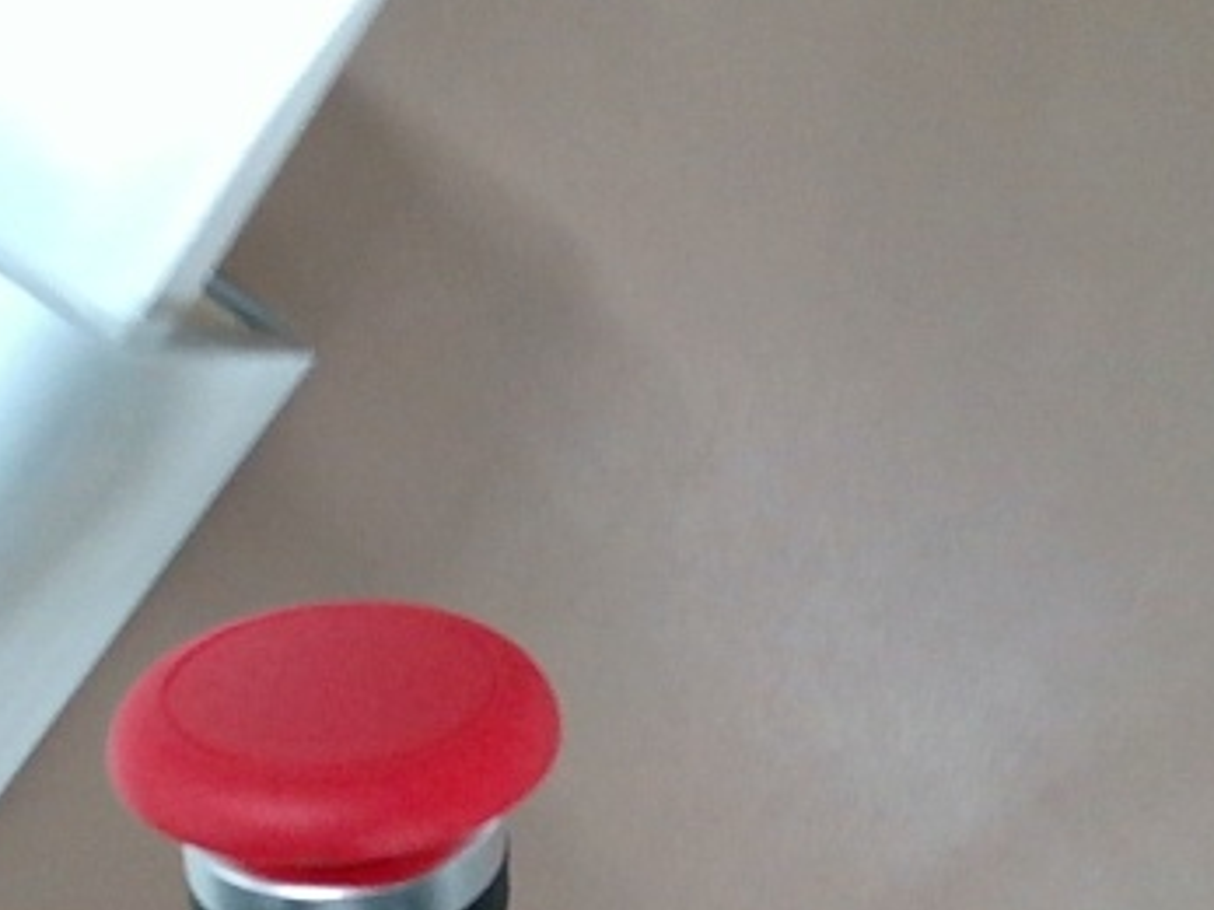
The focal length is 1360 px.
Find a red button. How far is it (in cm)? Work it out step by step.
Position in the image: (316, 743)
Opposite edges: (110, 743), (558, 743)
Size in pixels = 558 - 110 = 448 px
Physical size ~ 3.9 cm
Distance = focal length * physical size / size in pixels = 1360 * 3.9 / 448 = 11.8 cm
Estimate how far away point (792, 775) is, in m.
0.514
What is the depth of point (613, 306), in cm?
48.4
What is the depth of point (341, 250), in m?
0.481
